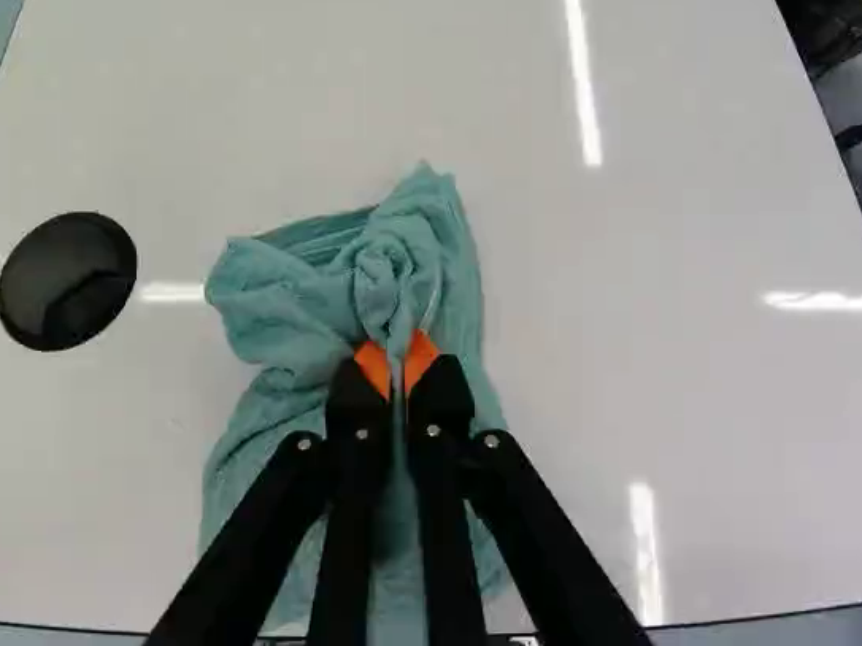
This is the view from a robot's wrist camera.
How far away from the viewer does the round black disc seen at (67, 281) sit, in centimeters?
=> 23.2 centimeters
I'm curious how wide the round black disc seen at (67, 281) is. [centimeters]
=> 9.0 centimeters
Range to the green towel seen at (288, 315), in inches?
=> 6.8 inches
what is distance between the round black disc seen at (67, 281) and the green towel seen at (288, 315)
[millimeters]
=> 165 millimeters
